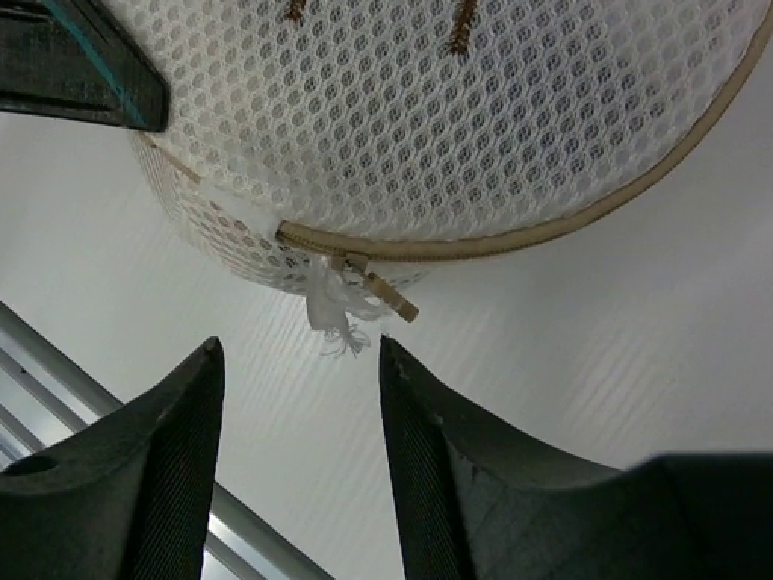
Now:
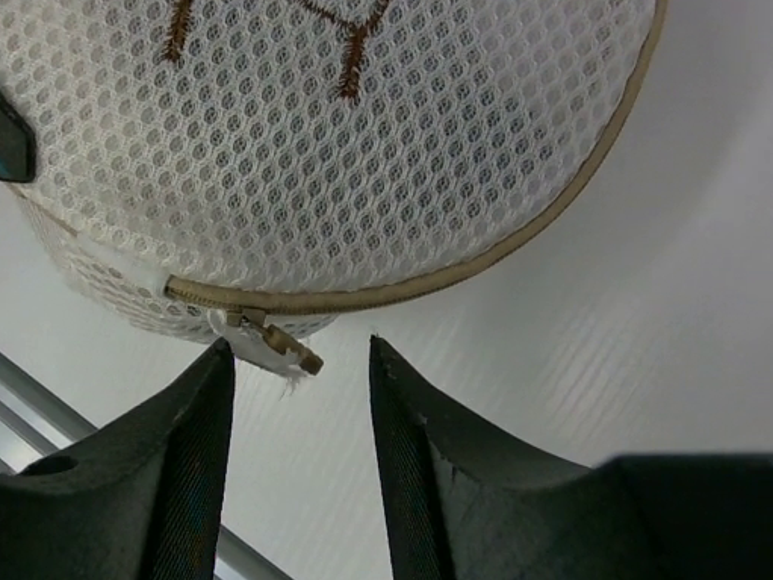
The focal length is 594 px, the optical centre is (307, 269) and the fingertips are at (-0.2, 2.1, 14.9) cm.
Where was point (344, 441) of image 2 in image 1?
[369, 428]
